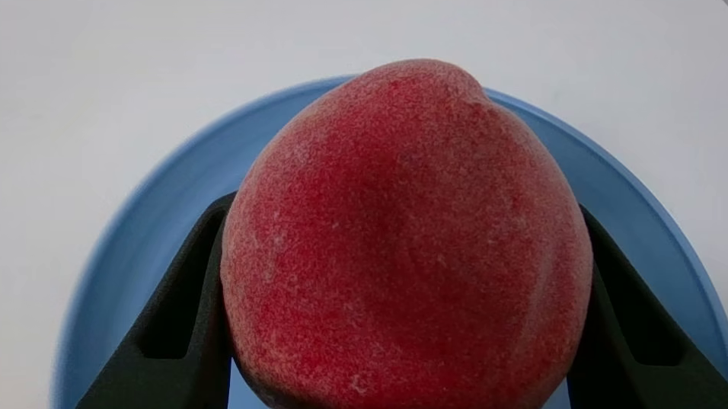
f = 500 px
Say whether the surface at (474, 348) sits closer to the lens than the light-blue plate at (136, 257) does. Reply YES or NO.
YES
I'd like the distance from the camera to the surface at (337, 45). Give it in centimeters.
Maybe 24.5 cm.
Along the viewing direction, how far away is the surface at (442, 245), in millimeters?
72 mm from the camera.
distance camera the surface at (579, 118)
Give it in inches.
It's about 8.9 in away.
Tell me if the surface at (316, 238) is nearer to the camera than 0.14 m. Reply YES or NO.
YES
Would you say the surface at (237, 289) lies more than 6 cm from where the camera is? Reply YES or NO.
YES
